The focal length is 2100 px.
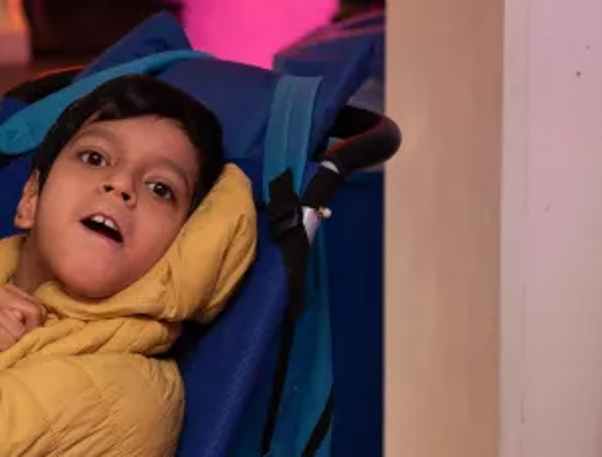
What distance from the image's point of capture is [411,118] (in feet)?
9.92

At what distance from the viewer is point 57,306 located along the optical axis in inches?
86.5

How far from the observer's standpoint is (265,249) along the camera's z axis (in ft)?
7.45

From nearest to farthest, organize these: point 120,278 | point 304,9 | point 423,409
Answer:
point 120,278 < point 423,409 < point 304,9

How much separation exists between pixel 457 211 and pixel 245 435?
25.0 inches

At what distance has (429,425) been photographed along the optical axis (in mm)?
3075

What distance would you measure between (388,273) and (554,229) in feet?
1.74

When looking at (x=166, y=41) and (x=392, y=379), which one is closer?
(x=166, y=41)

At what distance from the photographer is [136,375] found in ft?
6.95

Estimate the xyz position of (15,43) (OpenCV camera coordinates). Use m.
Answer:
(-0.99, -0.64, 7.19)

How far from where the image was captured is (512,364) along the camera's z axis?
2750 mm

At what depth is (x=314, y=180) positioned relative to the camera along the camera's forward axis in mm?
2249

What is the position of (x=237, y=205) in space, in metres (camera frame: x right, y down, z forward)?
(-0.07, -0.02, 2.23)

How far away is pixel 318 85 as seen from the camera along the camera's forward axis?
235 cm

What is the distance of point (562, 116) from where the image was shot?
2.68 metres

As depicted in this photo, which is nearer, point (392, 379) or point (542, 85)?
point (542, 85)

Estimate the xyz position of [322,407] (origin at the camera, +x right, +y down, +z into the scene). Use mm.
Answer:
(23, 199, 2371)

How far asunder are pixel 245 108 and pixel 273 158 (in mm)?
120

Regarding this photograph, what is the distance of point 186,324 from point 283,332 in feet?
0.35

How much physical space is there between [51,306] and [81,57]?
5.01 m

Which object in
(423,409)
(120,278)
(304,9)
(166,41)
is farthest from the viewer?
(304,9)

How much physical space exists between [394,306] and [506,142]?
0.56m
